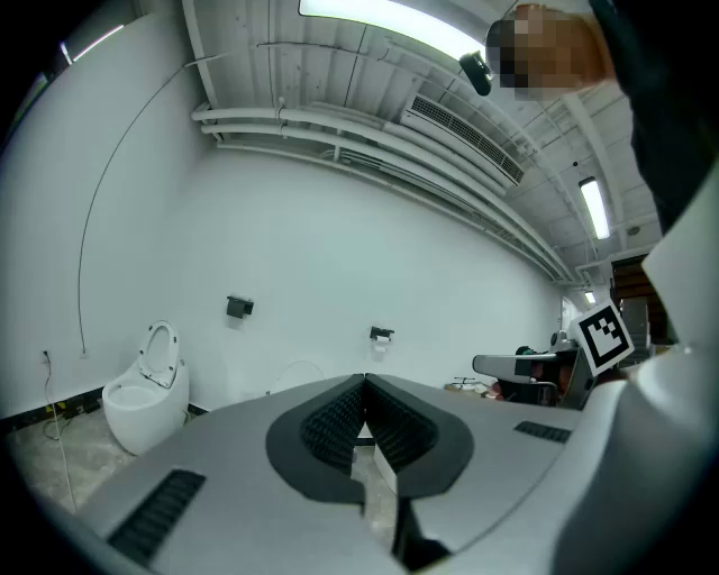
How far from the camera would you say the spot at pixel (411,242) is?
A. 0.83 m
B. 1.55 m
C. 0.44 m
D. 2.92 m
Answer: B
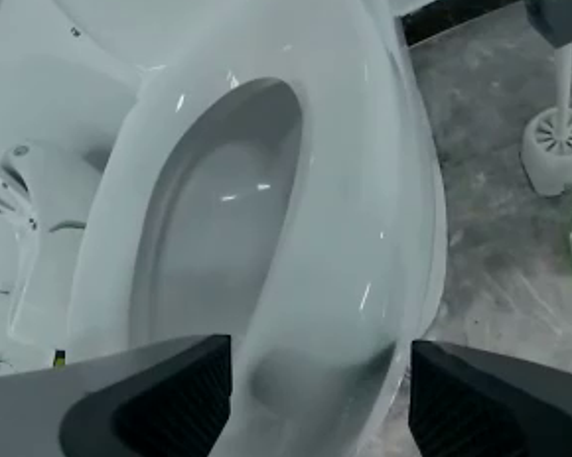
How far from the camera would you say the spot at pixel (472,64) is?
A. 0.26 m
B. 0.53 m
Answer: B
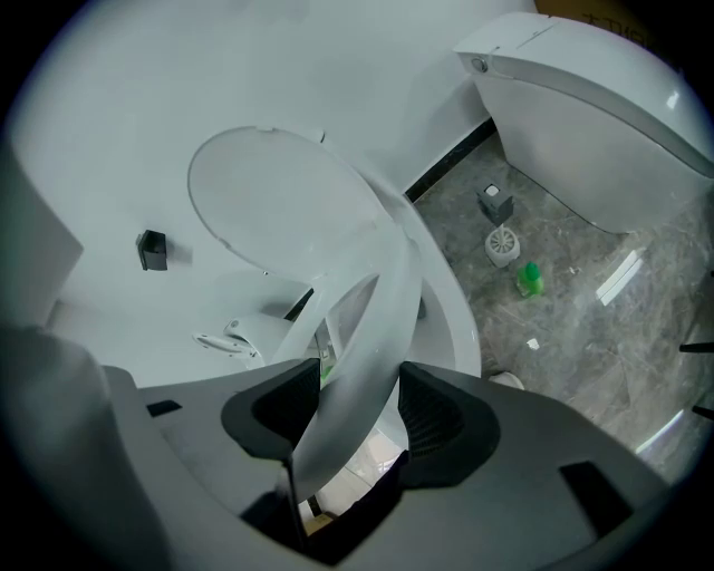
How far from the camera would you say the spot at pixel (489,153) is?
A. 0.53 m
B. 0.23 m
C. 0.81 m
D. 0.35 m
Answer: A
